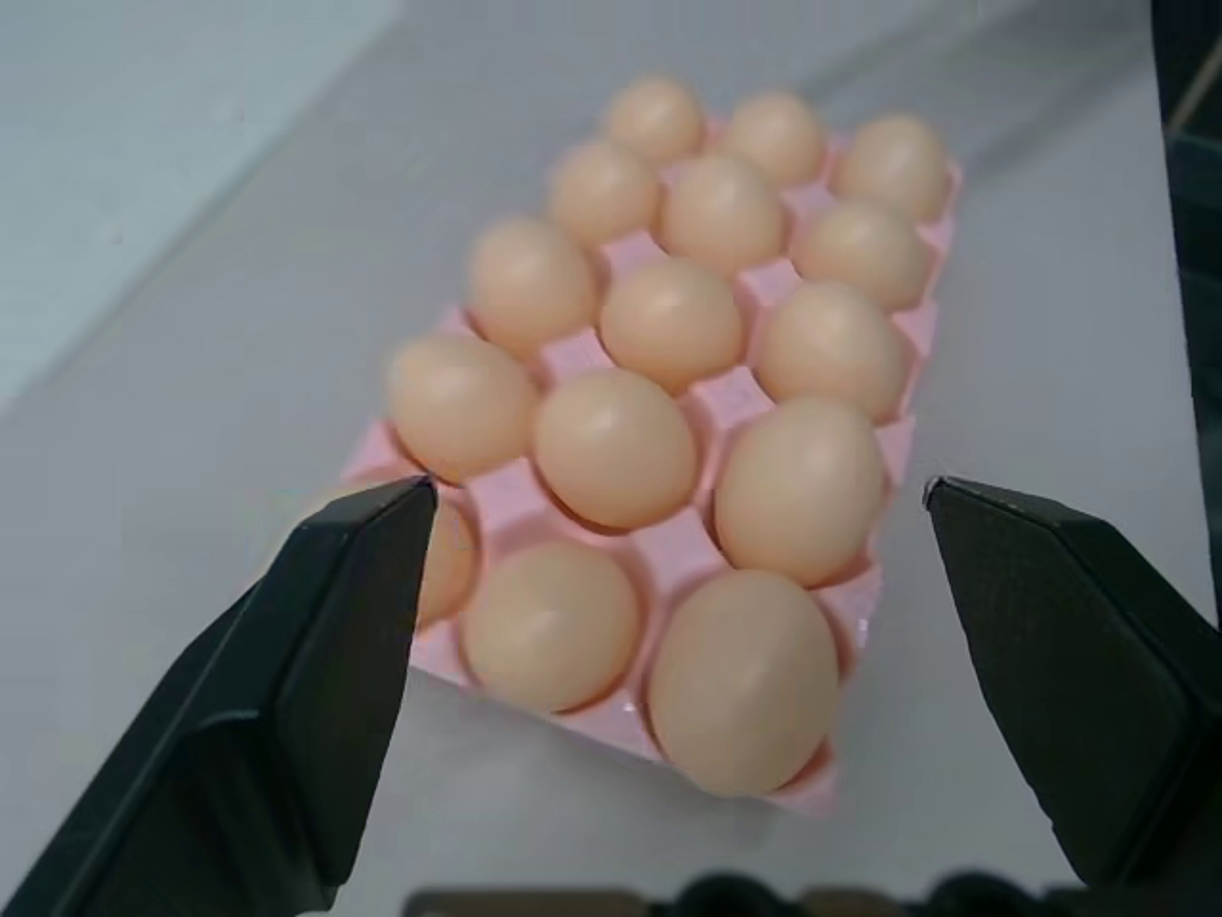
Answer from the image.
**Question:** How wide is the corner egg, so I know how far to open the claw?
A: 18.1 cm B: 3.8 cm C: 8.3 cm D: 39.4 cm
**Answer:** B

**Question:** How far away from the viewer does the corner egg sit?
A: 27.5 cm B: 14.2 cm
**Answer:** B

